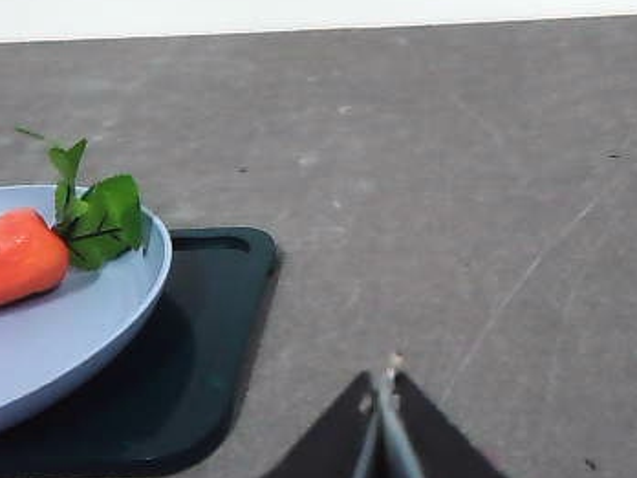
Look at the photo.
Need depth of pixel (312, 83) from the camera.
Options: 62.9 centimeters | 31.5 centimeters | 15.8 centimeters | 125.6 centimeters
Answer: 62.9 centimeters
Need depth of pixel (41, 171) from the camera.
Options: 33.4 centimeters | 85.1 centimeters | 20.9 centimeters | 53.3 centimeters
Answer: 53.3 centimeters
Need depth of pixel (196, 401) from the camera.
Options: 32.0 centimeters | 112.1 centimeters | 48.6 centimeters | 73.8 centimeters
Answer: 32.0 centimeters
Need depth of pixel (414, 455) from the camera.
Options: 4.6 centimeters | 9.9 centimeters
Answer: 9.9 centimeters
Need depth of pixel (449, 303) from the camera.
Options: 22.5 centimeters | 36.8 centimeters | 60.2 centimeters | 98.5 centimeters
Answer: 36.8 centimeters
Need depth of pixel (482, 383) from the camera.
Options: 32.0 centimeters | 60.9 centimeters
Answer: 32.0 centimeters
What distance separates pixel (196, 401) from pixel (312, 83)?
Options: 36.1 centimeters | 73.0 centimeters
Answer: 36.1 centimeters
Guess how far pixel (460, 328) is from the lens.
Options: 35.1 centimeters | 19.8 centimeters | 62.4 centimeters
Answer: 35.1 centimeters
